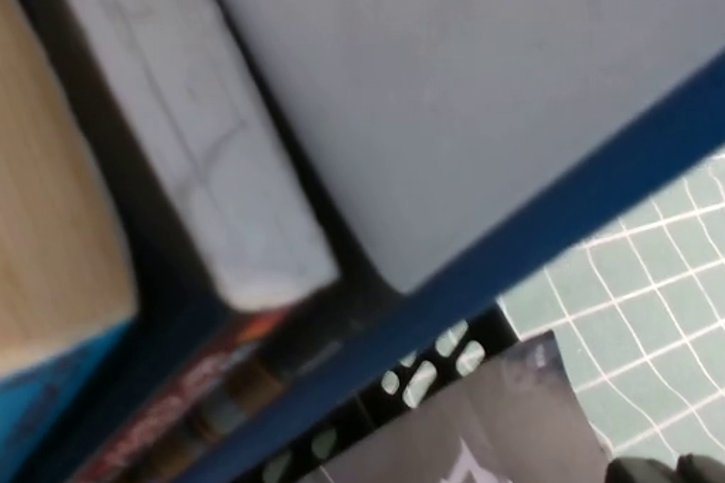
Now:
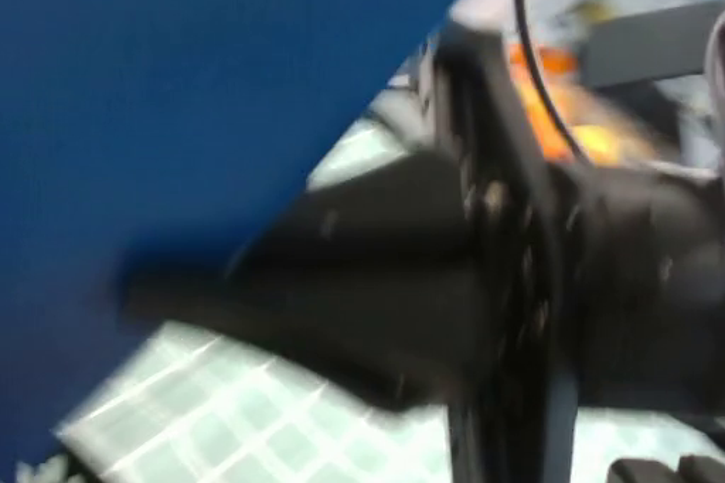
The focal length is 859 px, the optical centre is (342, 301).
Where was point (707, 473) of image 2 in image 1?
on the gripper
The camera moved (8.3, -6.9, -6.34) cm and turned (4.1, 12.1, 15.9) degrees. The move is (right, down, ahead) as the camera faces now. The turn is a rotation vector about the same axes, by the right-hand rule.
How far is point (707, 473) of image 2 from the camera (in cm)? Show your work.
Match in image 1: it moves with the camera, so can't triangulate
Depth ≈ 10.7 cm
